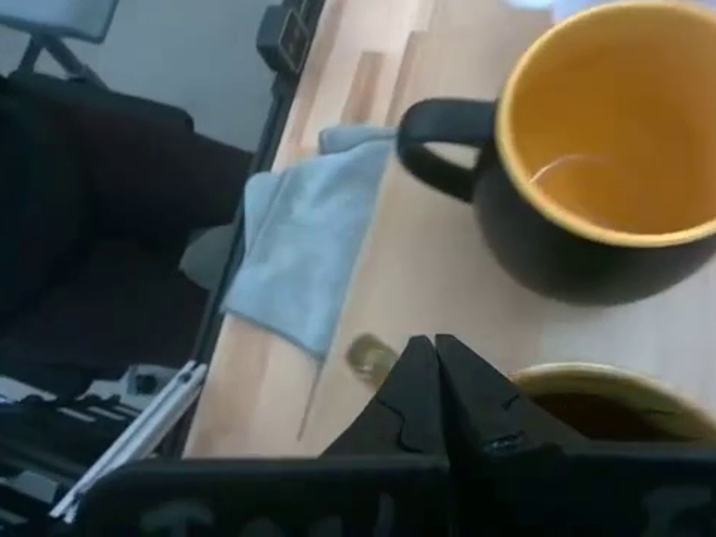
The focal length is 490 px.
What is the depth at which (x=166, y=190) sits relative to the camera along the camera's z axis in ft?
2.66

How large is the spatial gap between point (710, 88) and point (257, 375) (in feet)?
1.20

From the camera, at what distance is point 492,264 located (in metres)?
0.26

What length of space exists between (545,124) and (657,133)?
44 mm

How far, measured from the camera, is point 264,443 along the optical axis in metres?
0.40

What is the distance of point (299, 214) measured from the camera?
42.0 cm

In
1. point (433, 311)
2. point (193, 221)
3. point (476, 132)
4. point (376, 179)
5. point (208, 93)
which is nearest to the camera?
point (476, 132)

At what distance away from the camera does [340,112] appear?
0.47 m

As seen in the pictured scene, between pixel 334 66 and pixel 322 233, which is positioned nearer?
pixel 322 233

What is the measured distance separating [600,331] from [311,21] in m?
0.41

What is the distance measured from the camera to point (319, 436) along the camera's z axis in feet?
1.29

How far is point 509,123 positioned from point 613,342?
0.14 meters

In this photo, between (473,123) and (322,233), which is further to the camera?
(322,233)

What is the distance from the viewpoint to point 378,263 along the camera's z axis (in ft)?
0.89

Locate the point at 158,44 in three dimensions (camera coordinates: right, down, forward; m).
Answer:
(-0.640, -0.724, 1.580)

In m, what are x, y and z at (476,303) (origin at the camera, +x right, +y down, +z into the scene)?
(0.063, 0.019, 0.253)

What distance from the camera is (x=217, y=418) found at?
42.0cm

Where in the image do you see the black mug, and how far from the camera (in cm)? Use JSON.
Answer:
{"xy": [631, 149], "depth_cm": 20.6}
